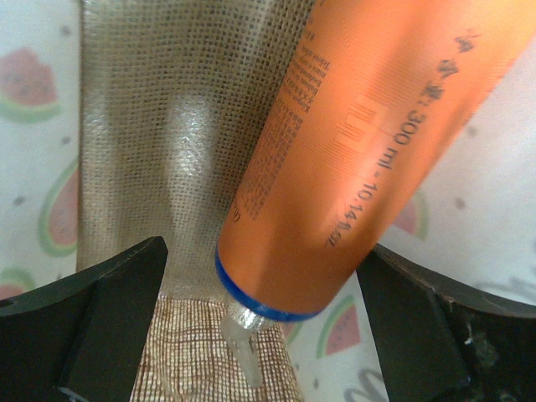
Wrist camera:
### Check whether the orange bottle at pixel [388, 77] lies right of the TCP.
Yep.

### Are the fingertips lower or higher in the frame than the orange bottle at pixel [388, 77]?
Lower.

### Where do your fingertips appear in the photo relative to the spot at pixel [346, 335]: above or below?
Above.

